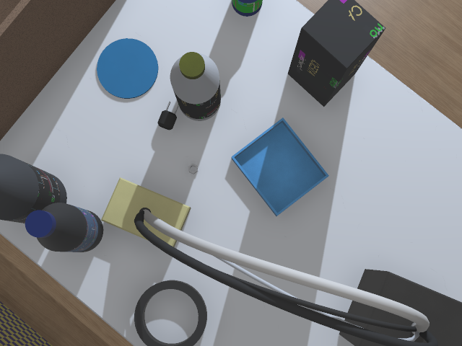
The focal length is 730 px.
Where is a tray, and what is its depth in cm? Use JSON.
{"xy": [279, 166], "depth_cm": 103.3}
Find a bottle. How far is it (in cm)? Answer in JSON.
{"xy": [65, 228], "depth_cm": 85.2}
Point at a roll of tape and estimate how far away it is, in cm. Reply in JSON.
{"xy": [152, 292], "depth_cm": 99.3}
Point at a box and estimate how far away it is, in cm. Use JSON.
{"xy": [333, 47], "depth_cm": 83.5}
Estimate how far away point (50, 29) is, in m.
0.939
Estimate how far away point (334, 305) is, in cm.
101.4
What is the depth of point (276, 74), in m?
1.051
